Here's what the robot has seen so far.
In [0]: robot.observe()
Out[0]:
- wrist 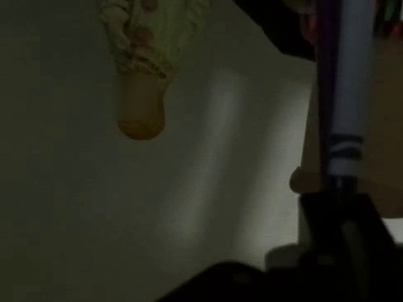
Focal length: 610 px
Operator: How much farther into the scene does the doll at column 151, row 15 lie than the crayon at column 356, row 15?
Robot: 0.176 m
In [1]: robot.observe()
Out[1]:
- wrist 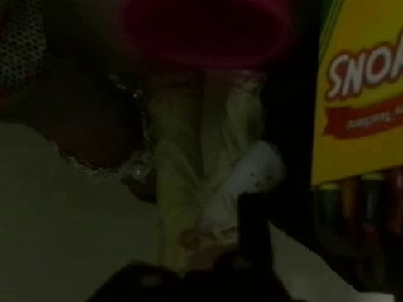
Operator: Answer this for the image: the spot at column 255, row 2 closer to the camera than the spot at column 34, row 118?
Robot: yes
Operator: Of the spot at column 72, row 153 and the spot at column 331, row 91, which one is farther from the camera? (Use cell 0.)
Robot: the spot at column 72, row 153
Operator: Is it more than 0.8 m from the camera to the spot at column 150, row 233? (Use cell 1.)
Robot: no
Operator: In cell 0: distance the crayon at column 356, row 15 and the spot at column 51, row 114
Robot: 0.416 m
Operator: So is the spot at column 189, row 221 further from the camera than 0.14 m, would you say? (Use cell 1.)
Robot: yes
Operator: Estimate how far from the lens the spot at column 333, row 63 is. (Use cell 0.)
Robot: 0.177 m
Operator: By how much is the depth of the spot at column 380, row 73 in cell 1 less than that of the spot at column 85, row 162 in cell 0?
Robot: 0.390 m
